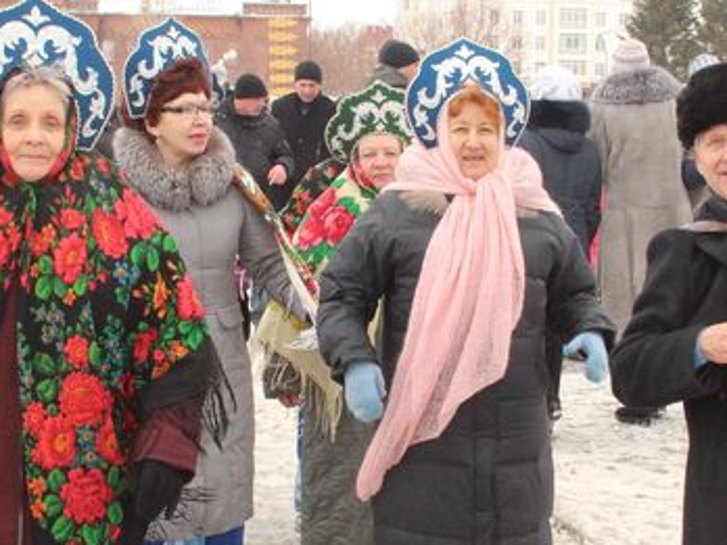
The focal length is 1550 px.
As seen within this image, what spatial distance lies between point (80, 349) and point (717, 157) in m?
1.46

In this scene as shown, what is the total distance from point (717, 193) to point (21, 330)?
1562 millimetres

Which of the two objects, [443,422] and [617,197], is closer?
[443,422]

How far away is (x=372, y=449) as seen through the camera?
181 inches

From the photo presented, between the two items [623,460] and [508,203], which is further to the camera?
[623,460]

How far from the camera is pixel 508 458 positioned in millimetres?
4514

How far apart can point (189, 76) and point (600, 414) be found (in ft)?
15.5

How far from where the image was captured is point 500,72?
16.0 feet

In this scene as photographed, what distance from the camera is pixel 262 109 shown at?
1220 cm

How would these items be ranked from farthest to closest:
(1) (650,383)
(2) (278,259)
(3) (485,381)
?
(2) (278,259) > (3) (485,381) > (1) (650,383)

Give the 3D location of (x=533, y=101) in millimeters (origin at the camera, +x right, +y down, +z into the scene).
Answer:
(982, -987, 8925)

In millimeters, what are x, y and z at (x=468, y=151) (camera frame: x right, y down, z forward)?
(321, -368, 4708)

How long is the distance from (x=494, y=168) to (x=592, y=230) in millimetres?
4505

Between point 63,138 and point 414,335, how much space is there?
1.41m

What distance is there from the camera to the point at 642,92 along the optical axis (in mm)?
9190

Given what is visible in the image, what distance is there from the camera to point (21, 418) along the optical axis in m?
3.38

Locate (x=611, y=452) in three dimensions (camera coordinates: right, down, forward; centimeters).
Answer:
(131, 95, 814)

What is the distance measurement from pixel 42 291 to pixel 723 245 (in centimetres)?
148

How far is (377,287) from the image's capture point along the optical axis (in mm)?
4691

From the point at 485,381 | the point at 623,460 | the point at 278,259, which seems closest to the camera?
the point at 485,381

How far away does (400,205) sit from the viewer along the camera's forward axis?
15.5 ft

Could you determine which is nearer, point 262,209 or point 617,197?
point 262,209

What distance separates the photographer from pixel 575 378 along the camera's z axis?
34.3 feet
